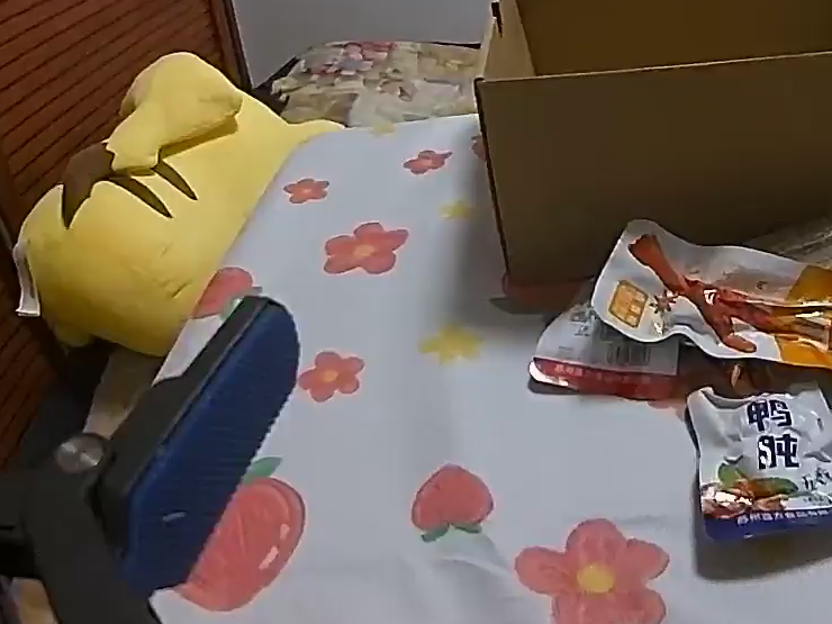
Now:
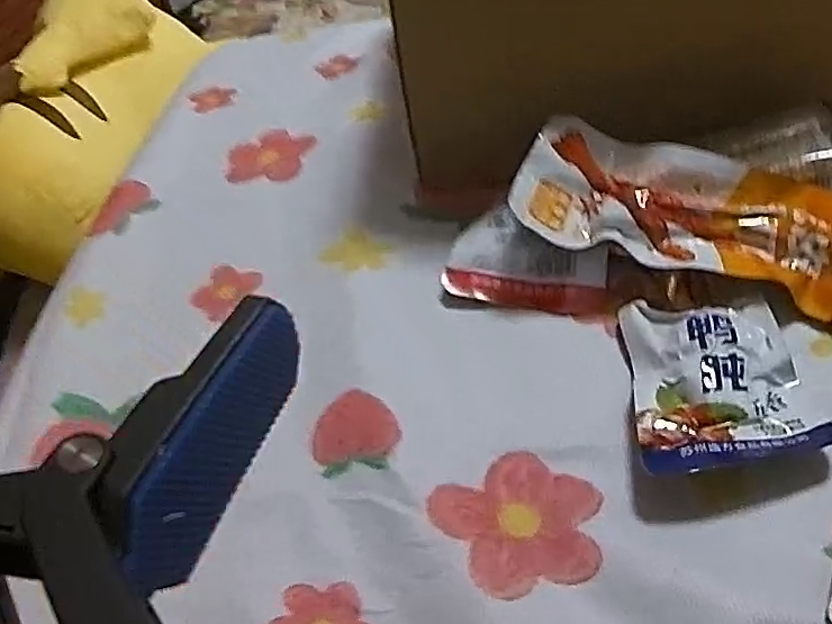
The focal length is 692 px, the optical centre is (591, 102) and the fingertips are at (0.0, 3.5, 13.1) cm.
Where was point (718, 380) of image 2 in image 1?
[772, 458]
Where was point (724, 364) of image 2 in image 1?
[779, 444]
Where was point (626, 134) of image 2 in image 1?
[697, 236]
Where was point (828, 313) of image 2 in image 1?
out of view
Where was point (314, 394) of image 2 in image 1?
[416, 470]
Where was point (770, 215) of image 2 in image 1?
[825, 308]
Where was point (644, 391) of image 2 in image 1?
[708, 468]
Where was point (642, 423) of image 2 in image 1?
[705, 495]
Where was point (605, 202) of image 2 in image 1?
[677, 300]
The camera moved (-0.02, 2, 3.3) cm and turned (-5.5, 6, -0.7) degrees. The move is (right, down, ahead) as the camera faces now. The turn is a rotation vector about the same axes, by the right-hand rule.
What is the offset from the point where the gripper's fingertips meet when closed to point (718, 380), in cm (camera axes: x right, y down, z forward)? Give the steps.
Same point in image 1: (772, 458)
Lens distortion: too large to triangulate
Depth ≈ 21.9 cm
Right of the camera ≈ 4.3 cm
Down from the camera ≈ 9.5 cm
Offset = (right, down, depth) - fingertips = (4.3, 9.5, 21.9) - (0.0, 3.5, 13.1) = (4.3, 6.0, 8.8) cm
Between the fingers? no
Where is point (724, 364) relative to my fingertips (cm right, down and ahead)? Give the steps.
Same point in image 1: (779, 444)
Lens distortion: too large to triangulate
Depth ≈ 22.4 cm
Right of the camera ≈ 4.6 cm
Down from the camera ≈ 9.1 cm
Offset = (right, down, depth) - fingertips = (4.6, 9.1, 22.4) - (0.0, 3.5, 13.1) = (4.6, 5.6, 9.3) cm
Between the fingers? no
